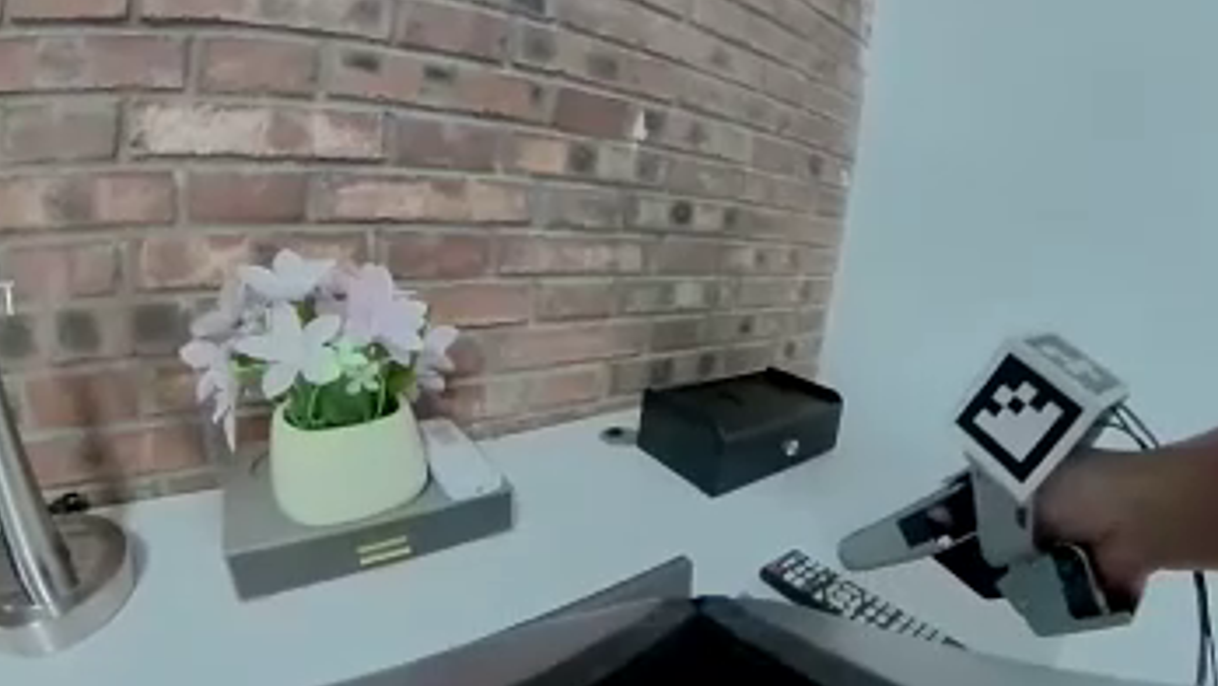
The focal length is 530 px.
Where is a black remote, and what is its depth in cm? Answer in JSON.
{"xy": [841, 600], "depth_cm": 42.4}
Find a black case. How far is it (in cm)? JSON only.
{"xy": [736, 428], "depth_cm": 58.1}
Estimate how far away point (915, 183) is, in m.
0.929
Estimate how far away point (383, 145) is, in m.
0.458
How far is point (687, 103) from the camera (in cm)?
69.3
